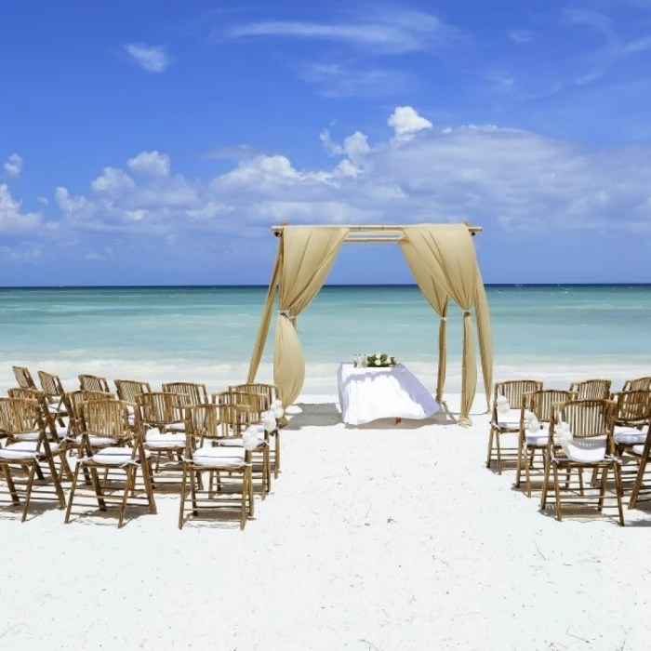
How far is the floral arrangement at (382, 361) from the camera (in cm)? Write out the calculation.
Edge pixels: (365, 361), (396, 361)
True size ≈ 40.2 cm
Size in pixels = 396 - 365 = 31 px
Focal length ≈ 710 px
Distance = focal length * true size / size in pixels = 710 * 40.2 / 31 = 920.7 cm
